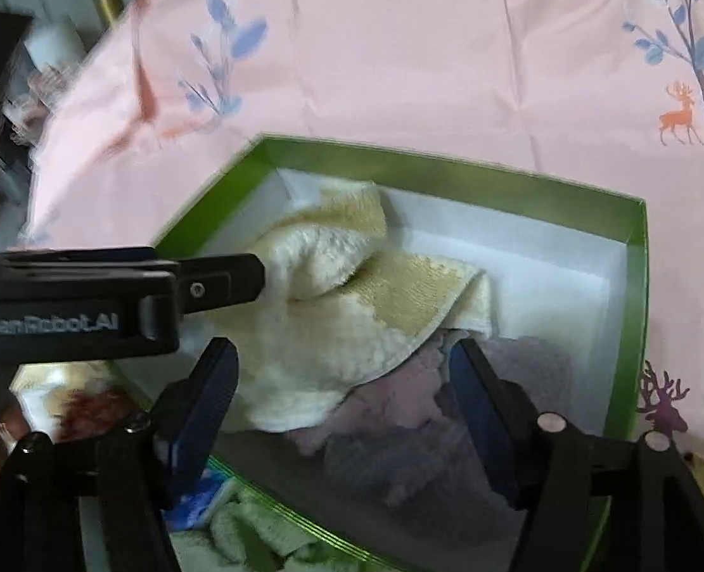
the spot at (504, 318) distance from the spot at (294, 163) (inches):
7.3
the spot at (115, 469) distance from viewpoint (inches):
2.3
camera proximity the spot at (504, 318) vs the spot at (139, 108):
spot at (504, 318)
